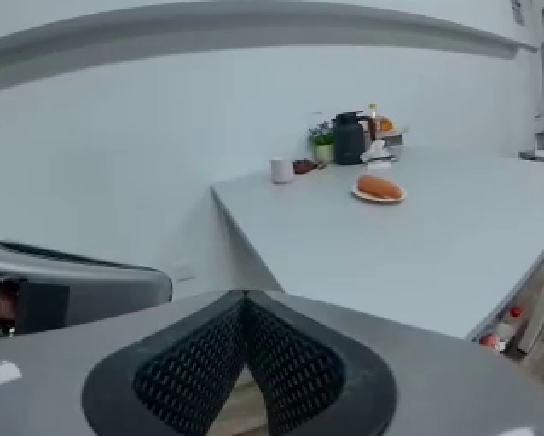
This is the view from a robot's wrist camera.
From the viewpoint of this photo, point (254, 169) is 112.8 cm away.
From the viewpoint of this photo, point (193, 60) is 87.7 cm away.
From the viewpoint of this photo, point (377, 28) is 114.3 cm away.
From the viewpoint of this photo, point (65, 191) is 85.7 cm away.
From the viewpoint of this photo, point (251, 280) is 129.1 cm away.
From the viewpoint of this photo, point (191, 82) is 90.5 cm away.
